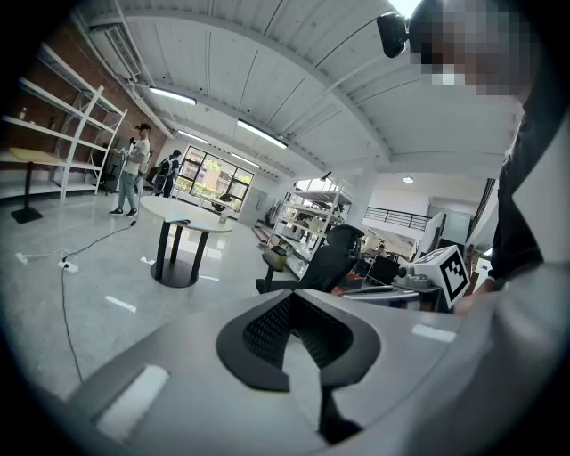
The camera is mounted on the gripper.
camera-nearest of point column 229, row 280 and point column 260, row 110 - point column 229, row 280
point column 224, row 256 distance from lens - 2.05 m
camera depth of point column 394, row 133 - 1.55 m
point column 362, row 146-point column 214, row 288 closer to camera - point column 214, row 288
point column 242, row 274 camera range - 1.80 m
